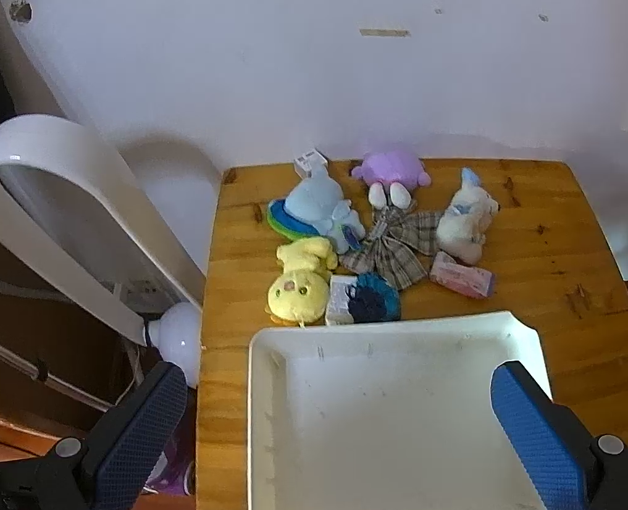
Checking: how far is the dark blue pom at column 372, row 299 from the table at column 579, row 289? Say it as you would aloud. Two hundred ninety-one millimetres.
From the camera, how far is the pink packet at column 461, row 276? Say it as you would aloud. Four hundred twenty-eight millimetres.
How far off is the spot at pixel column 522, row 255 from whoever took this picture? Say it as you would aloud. Four hundred fifty-one millimetres.
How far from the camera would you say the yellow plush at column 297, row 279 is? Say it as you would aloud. Four hundred twenty-four millimetres.
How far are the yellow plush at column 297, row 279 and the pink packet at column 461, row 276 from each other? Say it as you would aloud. One hundred ninety-three millimetres.
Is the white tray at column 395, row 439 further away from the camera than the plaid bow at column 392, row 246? No.
